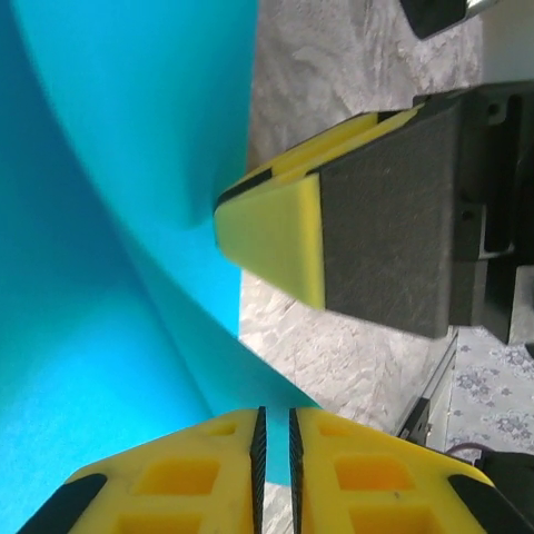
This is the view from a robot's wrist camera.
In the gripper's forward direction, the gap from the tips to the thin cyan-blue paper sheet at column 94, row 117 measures 1.6 inches.
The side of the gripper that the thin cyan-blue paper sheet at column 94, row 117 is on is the left.
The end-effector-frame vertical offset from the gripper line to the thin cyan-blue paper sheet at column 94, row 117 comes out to 2.3 inches up.
